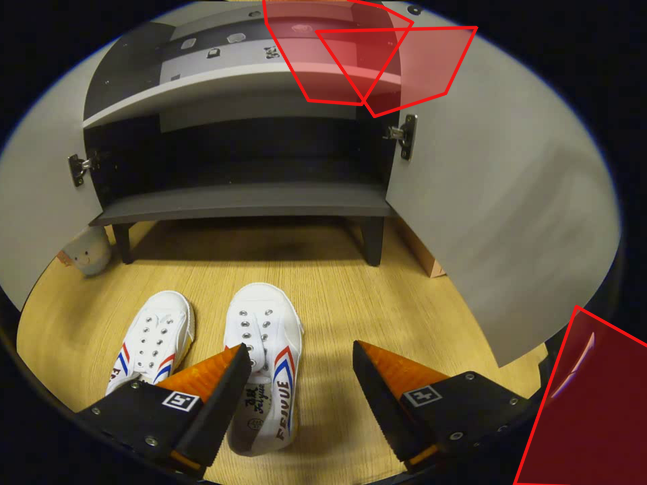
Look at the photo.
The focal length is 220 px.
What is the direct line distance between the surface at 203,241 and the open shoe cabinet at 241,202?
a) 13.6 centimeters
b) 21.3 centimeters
b
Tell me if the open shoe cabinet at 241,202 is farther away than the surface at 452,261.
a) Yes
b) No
a
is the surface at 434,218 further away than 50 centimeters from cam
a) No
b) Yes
a
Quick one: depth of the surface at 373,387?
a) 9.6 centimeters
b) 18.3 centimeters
a
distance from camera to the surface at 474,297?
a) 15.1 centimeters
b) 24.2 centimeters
a
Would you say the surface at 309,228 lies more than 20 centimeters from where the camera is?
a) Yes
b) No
a
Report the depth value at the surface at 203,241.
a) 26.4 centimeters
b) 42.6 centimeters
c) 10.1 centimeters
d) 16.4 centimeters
b
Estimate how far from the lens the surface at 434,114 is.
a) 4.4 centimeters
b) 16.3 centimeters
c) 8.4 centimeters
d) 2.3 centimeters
b
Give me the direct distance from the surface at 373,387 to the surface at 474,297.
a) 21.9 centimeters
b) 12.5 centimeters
b
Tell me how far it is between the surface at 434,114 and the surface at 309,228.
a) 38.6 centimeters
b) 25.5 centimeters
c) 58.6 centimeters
a
